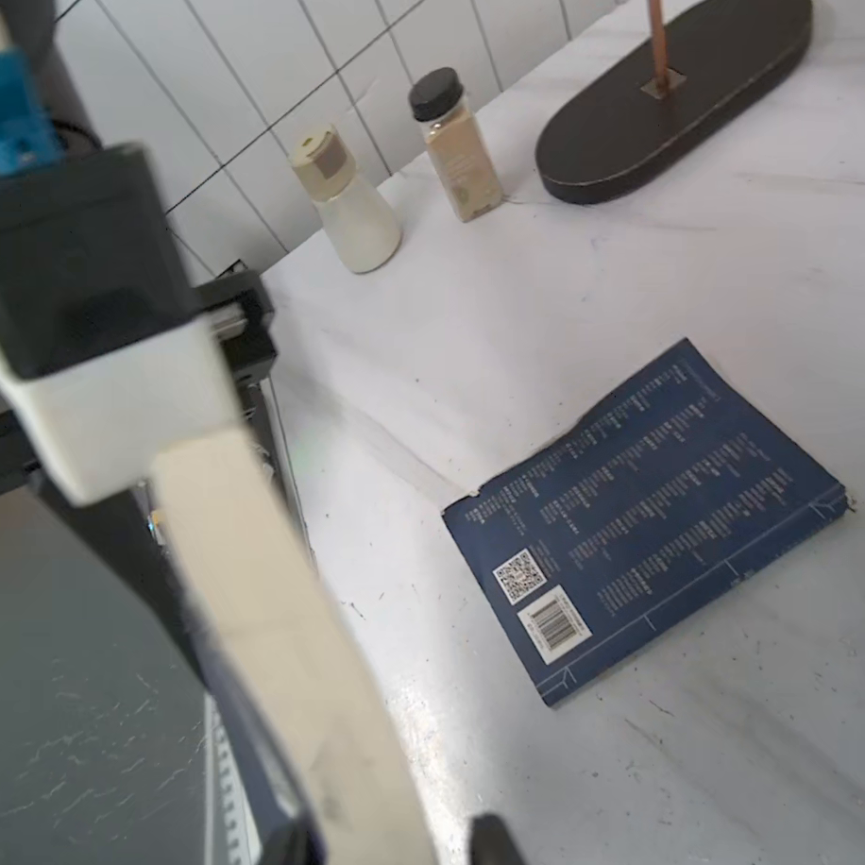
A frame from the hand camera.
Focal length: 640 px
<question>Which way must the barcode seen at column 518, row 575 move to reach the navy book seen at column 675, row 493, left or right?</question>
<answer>Right.</answer>
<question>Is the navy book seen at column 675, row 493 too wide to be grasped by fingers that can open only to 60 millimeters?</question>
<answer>Yes.</answer>
